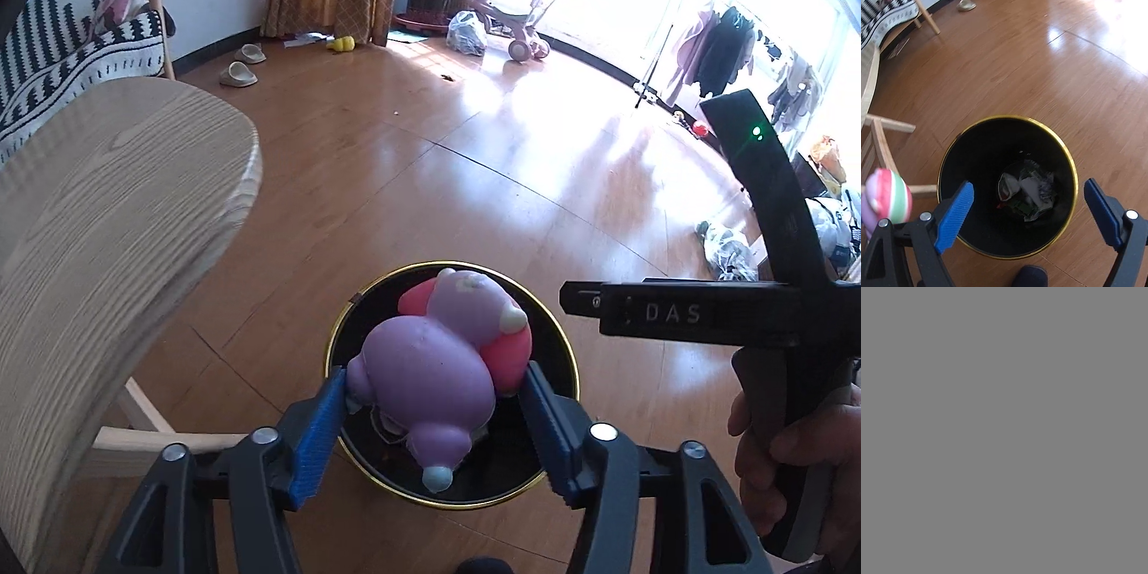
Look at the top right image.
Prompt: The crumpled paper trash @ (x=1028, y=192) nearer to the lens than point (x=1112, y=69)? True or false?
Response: true

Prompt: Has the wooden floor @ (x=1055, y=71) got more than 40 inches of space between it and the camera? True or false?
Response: false

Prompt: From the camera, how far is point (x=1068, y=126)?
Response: 50.0 centimeters.

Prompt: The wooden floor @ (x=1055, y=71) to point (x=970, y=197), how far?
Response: It comes to 61.1 centimeters.

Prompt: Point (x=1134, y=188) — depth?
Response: Depth: 37.7 centimeters.

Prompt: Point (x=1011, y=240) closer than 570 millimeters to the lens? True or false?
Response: true

